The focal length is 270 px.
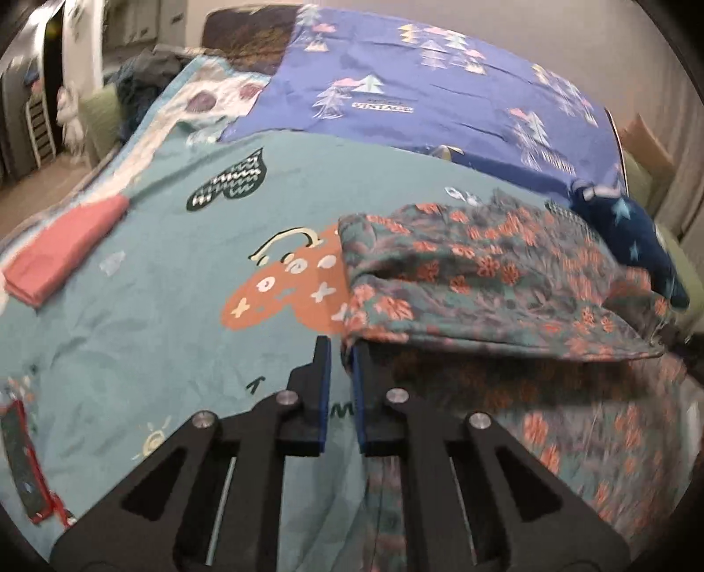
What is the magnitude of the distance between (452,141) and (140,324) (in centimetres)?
69.9

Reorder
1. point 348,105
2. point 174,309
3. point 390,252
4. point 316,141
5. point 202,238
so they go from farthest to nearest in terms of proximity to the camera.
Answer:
1. point 348,105
2. point 316,141
3. point 202,238
4. point 174,309
5. point 390,252

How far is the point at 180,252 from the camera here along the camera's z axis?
30.5 centimetres

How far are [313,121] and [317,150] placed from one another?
0.274 meters

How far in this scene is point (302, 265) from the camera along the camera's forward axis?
0.766 ft

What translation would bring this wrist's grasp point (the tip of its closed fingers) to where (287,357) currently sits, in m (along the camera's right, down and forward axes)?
(-0.033, 0.015, 0.035)

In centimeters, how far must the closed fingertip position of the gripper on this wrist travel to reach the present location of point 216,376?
10.0

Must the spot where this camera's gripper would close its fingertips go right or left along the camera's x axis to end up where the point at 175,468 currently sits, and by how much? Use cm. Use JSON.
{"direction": "left", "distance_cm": 4.4}

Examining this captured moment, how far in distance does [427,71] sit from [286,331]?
95.7 centimetres

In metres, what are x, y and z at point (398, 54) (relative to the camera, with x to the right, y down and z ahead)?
(0.209, -0.816, 0.706)

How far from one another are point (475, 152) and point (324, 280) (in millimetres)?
556

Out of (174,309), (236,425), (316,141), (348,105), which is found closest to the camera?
(236,425)

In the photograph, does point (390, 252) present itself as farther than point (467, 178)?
No

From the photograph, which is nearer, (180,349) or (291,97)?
(180,349)

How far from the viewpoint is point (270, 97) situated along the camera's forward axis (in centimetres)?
68.3

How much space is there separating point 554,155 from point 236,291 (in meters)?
0.957

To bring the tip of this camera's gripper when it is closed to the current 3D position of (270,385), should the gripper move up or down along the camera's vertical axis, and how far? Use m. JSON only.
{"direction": "down", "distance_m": 0.030}

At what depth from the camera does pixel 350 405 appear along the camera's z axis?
133 mm

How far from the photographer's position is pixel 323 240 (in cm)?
25.2

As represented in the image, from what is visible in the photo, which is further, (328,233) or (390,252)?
(328,233)

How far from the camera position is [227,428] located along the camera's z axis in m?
0.066

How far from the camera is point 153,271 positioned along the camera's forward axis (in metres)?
0.287

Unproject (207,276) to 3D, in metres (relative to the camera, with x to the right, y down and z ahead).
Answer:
(-0.142, -0.003, 0.262)

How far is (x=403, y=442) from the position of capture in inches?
2.55

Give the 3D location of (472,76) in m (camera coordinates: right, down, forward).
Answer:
(0.462, -0.709, 0.657)

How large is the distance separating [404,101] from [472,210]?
58.6 cm

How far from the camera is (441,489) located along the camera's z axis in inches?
1.72
